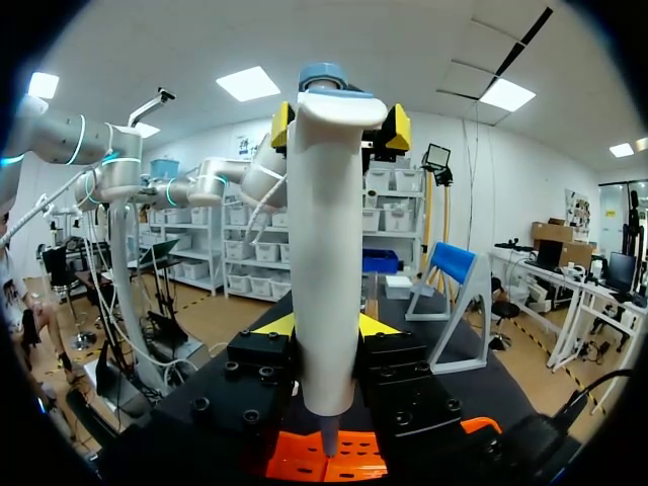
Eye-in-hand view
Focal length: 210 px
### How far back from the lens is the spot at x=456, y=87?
Looks like 165 cm.

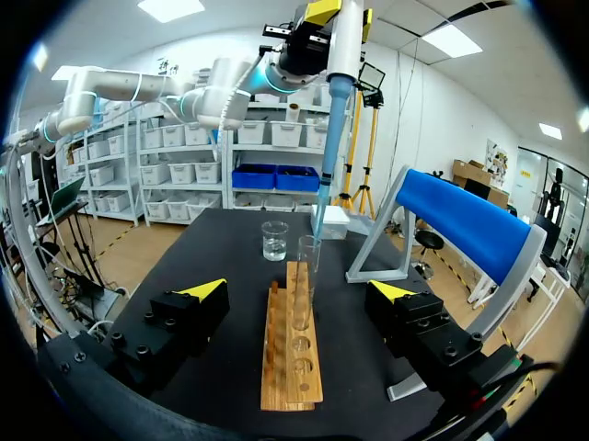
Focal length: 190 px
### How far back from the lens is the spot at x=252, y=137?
Looks like 171 cm.

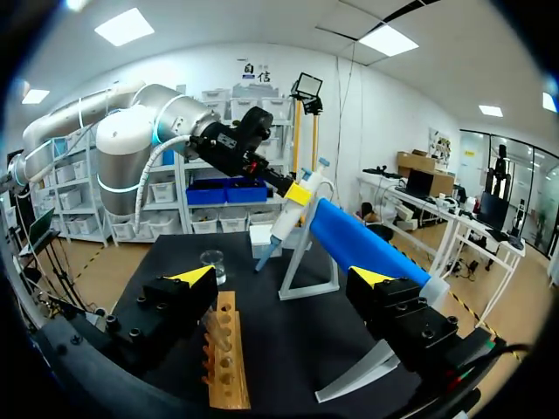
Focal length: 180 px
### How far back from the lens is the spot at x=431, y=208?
Looks like 126 cm.

